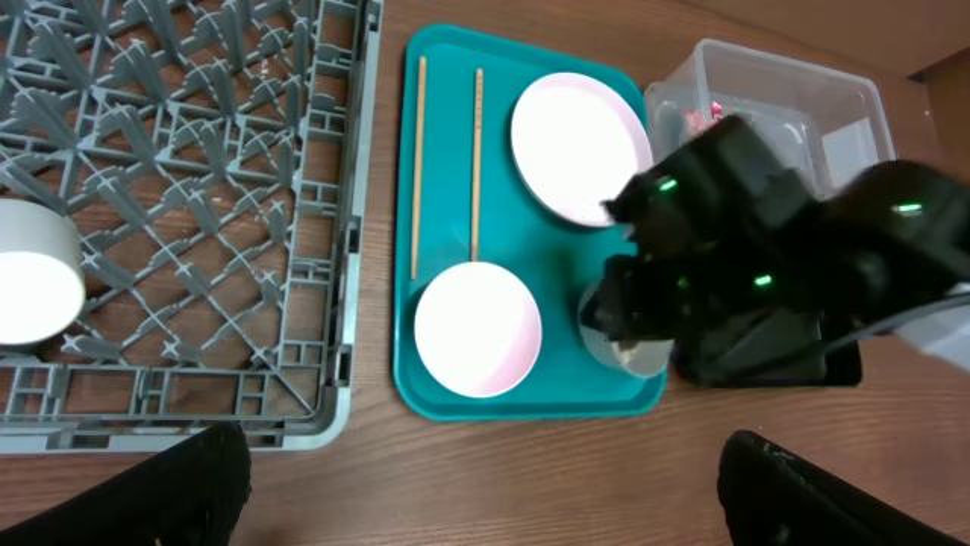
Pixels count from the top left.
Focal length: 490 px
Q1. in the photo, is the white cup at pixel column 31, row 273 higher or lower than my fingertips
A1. Higher

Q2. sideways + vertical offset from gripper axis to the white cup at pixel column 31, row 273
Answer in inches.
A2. Left: 10.1 inches / down: 1.9 inches

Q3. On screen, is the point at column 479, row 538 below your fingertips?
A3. Yes

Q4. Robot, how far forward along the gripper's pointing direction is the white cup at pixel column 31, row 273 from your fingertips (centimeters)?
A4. Roughly 17.6 centimeters

